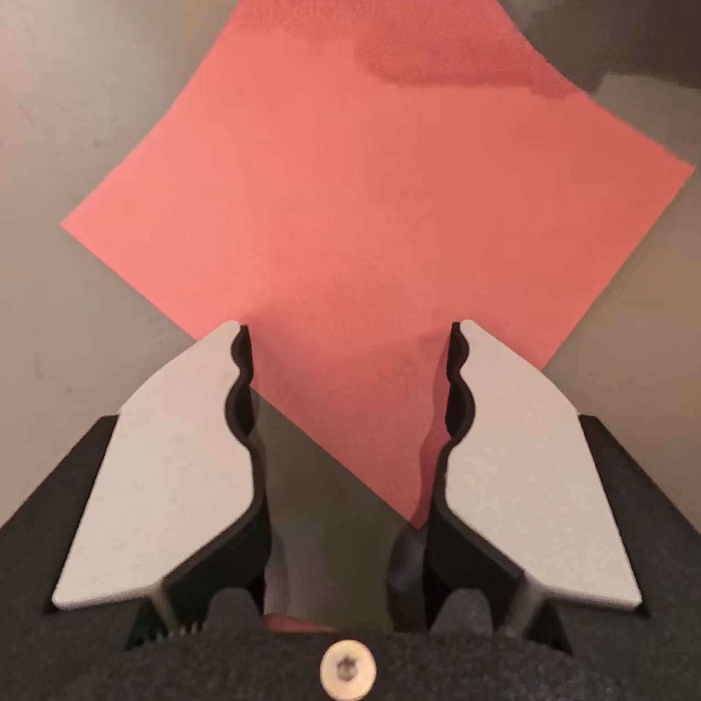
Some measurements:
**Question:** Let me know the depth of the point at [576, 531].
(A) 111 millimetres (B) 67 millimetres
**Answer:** (B) 67 millimetres

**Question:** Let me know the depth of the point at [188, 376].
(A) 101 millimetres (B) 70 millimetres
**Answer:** (A) 101 millimetres

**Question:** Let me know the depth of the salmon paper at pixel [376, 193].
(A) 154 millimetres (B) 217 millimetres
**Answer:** (A) 154 millimetres

